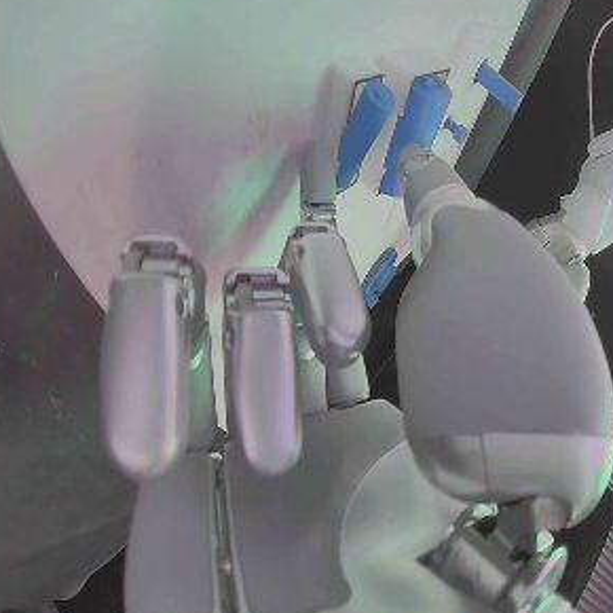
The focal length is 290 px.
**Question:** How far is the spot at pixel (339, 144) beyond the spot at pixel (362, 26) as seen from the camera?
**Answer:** 3.9 centimetres

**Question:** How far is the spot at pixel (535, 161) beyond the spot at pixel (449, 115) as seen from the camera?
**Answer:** 37.0 centimetres

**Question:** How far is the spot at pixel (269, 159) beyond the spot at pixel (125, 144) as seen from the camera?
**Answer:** 4.2 centimetres

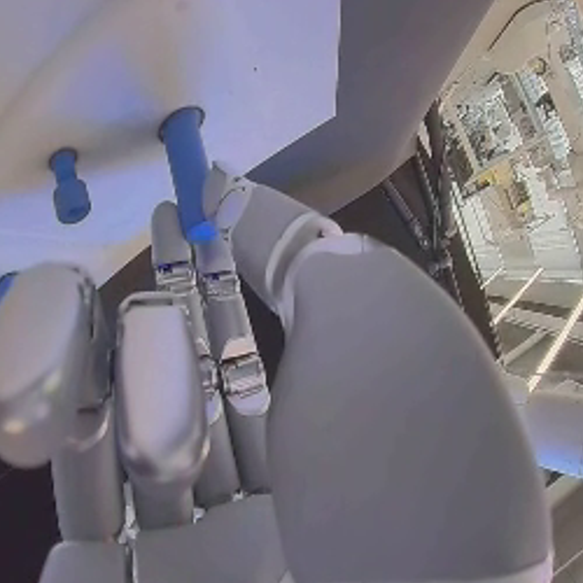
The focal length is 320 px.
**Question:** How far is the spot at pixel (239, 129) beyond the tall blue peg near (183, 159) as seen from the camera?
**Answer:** 5.0 centimetres

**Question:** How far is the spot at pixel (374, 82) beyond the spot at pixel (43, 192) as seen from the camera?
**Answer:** 10.3 centimetres

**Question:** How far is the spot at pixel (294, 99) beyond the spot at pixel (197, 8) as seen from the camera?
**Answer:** 9.0 centimetres

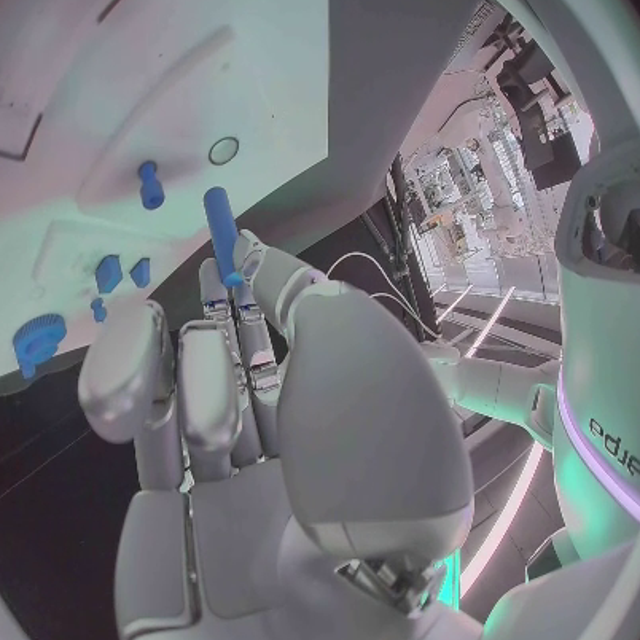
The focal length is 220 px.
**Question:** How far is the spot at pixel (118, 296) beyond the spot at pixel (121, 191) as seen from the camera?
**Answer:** 9.2 centimetres

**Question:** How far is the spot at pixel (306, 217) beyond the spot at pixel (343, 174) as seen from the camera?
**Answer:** 8.8 centimetres

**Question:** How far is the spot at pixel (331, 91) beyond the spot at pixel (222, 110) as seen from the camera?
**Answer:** 3.6 centimetres

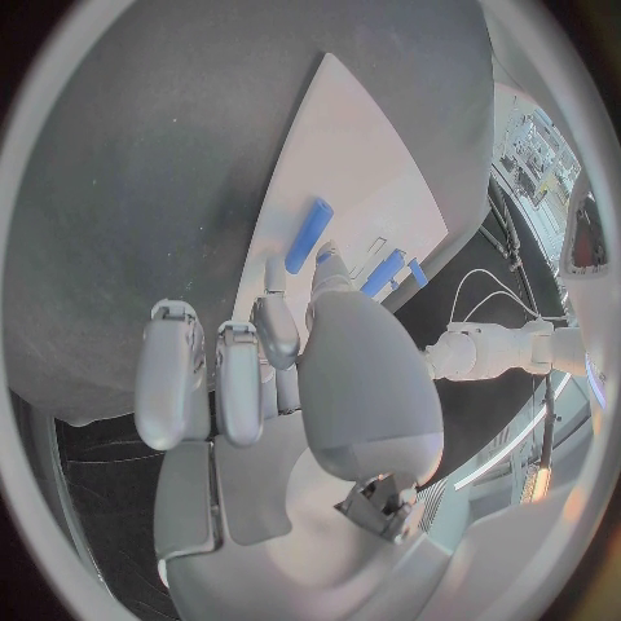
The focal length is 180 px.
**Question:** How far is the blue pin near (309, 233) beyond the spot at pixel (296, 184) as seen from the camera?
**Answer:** 2.2 centimetres

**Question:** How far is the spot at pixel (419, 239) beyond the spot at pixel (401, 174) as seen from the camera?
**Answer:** 11.9 centimetres

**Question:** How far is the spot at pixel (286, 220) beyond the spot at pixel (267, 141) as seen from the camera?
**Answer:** 4.1 centimetres

